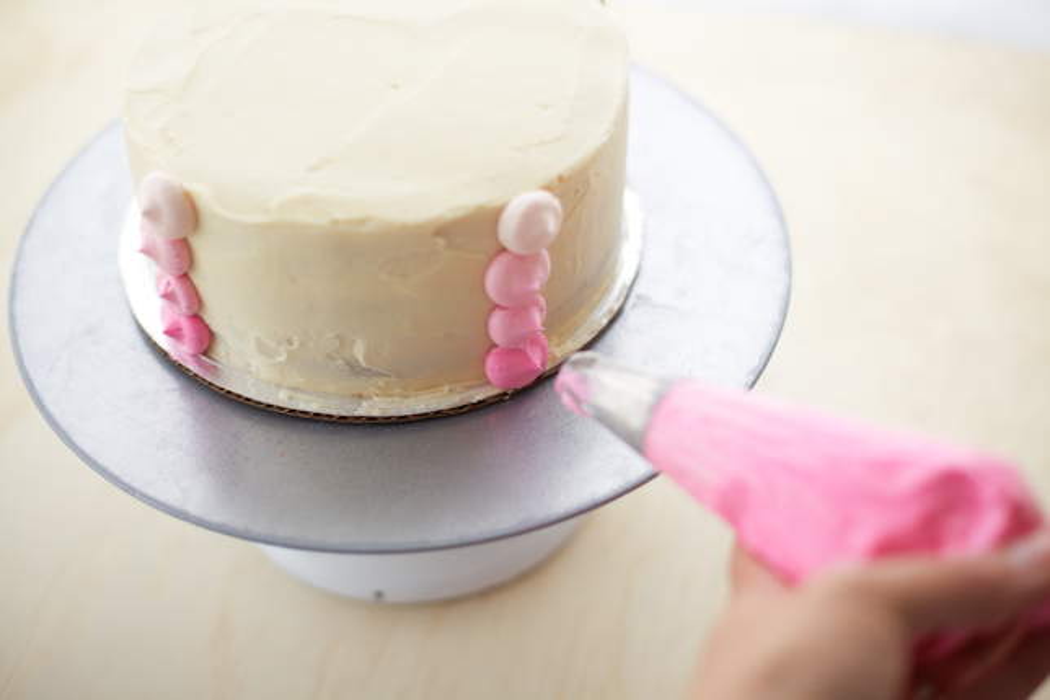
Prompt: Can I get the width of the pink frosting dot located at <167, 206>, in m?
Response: My estimate is 0.027 m.

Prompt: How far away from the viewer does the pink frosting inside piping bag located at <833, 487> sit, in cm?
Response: Roughly 42.0 cm from the viewpoint.

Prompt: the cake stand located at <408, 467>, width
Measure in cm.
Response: I'd say 30.9 cm.

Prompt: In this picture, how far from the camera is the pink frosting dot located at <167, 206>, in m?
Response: 0.525 m or so.

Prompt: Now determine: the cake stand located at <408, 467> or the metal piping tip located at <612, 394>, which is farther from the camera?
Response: Probably the cake stand.

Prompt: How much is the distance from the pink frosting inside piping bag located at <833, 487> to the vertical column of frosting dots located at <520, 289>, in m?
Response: Straight line: 0.167 m.

